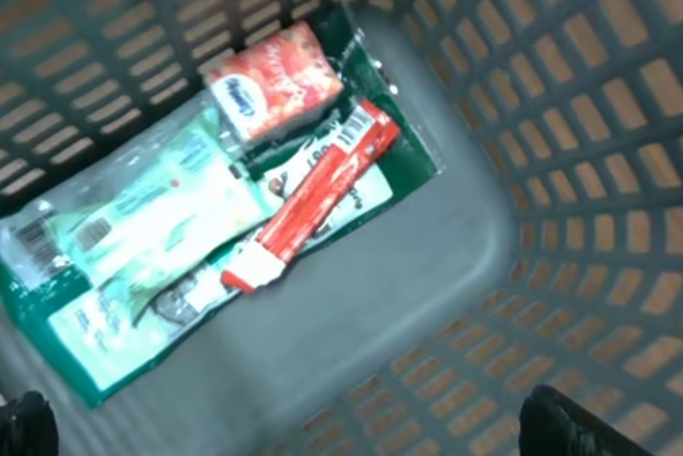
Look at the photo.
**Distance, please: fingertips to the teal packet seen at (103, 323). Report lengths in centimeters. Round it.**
~28 centimeters

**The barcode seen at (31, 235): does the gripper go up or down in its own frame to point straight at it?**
down

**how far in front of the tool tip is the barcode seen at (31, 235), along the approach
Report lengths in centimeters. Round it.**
~23 centimeters

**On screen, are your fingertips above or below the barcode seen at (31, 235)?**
below

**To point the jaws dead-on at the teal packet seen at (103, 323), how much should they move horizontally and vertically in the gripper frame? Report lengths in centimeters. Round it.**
left: 13 centimeters, then down: 13 centimeters

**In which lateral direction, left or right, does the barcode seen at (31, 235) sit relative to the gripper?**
left

